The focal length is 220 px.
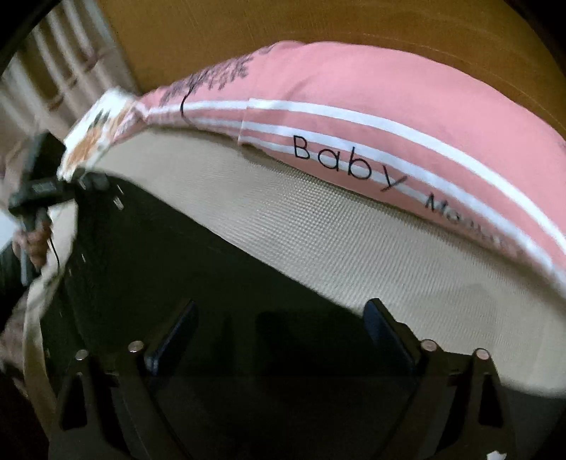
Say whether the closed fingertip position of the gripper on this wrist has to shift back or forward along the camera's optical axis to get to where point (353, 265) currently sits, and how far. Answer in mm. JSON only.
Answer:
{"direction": "forward", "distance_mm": 22}

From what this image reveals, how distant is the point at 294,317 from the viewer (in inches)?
5.60

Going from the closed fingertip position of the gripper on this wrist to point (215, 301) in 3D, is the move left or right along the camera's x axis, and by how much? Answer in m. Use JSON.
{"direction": "left", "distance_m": 0.052}

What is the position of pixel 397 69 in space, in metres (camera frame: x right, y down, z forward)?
(0.086, -0.124, 0.105)

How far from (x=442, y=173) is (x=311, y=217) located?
0.109m

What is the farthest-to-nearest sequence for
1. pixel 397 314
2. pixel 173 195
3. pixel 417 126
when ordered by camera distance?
pixel 173 195 → pixel 397 314 → pixel 417 126

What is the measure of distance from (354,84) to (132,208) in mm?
285

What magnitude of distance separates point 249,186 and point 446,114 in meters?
0.186

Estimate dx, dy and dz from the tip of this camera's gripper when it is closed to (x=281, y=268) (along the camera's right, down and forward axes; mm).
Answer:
(0, -14, 34)

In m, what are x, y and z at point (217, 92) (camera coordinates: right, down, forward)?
(-0.069, -0.160, 0.190)

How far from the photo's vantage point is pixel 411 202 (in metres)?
0.134

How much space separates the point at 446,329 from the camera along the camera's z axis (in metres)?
0.110

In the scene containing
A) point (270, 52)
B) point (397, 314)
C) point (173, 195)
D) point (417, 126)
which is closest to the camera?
point (417, 126)

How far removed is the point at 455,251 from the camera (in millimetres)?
133

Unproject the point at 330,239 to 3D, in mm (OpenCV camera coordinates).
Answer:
(39, 1, 165)

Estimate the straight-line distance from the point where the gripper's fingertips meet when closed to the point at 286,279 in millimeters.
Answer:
28

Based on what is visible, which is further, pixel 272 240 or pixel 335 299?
pixel 272 240

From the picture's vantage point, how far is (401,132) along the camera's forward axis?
0.110m

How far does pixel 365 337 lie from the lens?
0.408ft

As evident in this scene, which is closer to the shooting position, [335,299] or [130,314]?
[335,299]

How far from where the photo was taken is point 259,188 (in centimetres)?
20.7

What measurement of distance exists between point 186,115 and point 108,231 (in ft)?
0.622

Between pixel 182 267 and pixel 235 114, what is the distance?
0.504ft

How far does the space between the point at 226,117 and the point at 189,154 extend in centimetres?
10.8

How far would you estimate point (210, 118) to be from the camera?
0.213 meters

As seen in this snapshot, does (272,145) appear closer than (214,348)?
No

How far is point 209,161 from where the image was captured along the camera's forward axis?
0.825 ft
